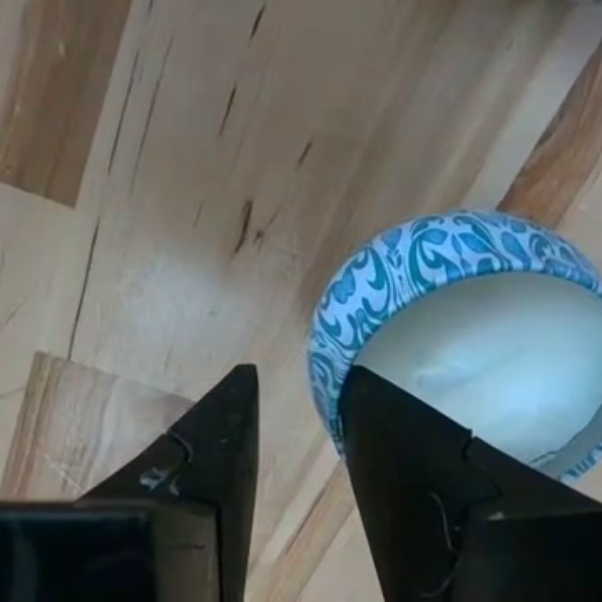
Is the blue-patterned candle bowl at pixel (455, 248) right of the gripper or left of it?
Right.
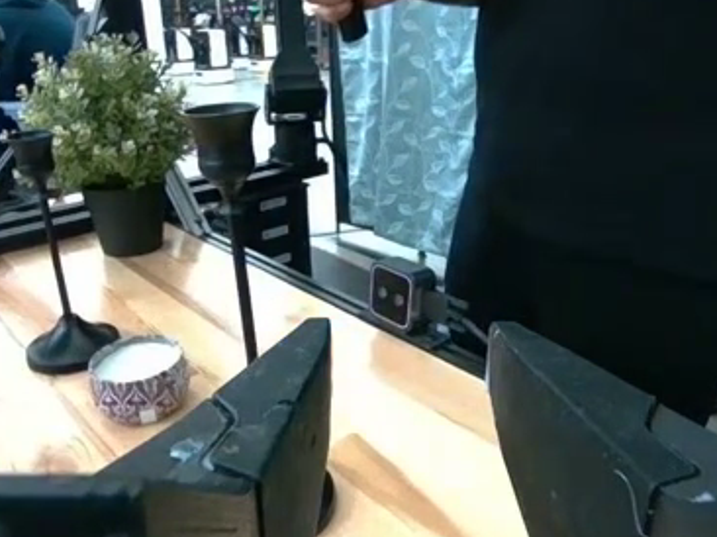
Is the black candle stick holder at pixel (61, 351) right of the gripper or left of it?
Left.
